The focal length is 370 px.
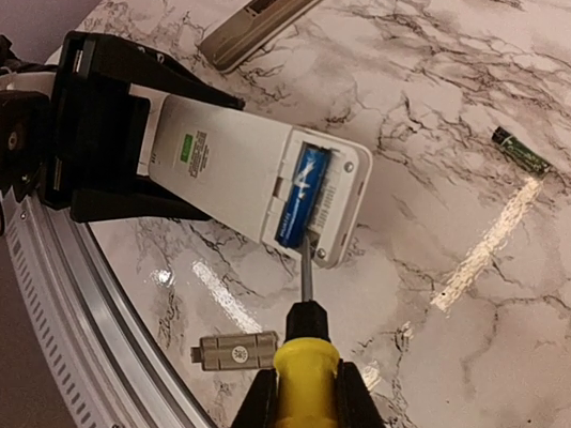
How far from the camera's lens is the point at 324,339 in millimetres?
100

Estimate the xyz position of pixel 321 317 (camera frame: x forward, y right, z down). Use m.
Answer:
(0.109, 0.011, 0.031)

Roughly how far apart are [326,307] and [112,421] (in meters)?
0.202

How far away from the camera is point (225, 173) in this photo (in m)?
0.175

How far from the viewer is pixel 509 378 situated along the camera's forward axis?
0.541ft

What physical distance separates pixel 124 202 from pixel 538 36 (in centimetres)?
30.3

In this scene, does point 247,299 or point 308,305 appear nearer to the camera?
point 308,305

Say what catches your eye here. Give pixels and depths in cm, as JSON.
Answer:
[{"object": "yellow-handled screwdriver", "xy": [306, 380], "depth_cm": 8.6}, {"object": "metal rail", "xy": [91, 348], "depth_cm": 27.5}, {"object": "flat grey cover plate", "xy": [234, 350], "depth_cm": 22.8}, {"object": "white remote control", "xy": [230, 161], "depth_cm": 17.2}, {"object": "blue battery", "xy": [302, 197], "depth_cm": 15.2}]

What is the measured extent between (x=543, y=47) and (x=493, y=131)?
0.089m

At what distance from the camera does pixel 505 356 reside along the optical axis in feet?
0.557

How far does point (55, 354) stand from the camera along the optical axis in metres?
0.290

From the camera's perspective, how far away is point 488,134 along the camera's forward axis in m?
0.208

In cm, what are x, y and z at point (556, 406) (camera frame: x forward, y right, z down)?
(14.8, 15.0, 11.0)

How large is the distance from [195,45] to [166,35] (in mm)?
57

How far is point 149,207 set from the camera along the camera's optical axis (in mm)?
186

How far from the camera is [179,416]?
230 mm

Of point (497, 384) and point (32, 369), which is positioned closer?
point (497, 384)

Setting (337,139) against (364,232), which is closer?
(337,139)
